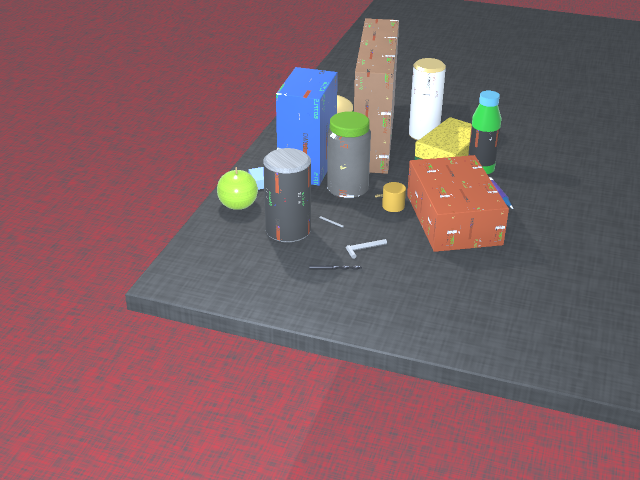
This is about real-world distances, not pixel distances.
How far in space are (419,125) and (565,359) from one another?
1.851ft

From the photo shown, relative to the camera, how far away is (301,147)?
4.536ft

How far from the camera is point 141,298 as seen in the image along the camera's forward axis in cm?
118.0

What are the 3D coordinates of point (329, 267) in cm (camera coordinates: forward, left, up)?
(122.7, -1.3, -3.8)

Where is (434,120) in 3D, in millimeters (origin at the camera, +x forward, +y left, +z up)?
(1511, -193, 202)

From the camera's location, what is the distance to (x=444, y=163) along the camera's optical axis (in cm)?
134.7

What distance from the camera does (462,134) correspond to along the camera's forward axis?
1.486 metres

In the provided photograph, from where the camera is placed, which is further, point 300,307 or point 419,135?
point 419,135

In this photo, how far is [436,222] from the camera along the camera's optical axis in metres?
1.239

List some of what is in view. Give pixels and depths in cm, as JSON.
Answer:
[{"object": "hex key", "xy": [364, 246], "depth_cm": 126.9}, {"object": "box", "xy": [377, 86], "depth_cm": 136.1}]

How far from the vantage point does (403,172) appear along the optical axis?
1.449 meters

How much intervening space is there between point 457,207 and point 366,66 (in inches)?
10.98

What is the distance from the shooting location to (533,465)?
1829 mm

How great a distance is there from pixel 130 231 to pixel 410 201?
1.330m

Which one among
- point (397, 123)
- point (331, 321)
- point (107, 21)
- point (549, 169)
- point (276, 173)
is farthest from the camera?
point (107, 21)

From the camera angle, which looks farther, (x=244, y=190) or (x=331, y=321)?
(x=244, y=190)

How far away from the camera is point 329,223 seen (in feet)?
4.348

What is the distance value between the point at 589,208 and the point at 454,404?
0.741 m
